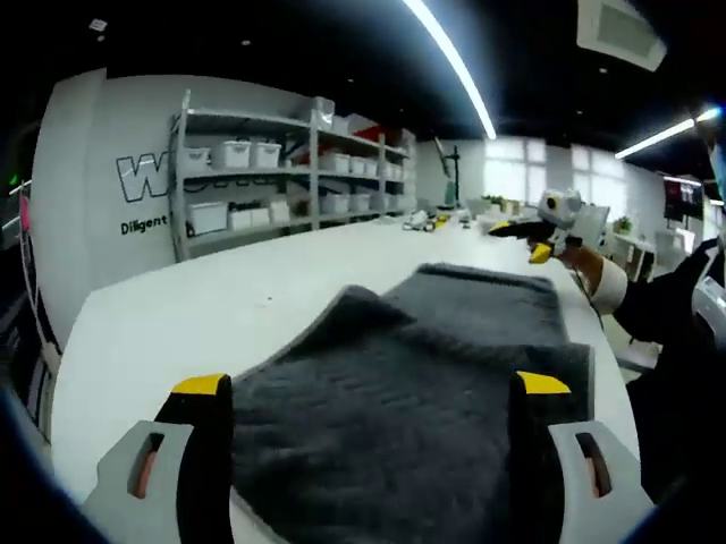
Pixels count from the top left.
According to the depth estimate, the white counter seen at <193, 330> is 0.30 meters from the camera.
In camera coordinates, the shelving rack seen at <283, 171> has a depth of 2.17 meters.
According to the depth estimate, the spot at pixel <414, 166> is 5.07 meters from the camera.
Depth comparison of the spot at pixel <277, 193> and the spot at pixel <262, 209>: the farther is the spot at pixel <277, 193>.
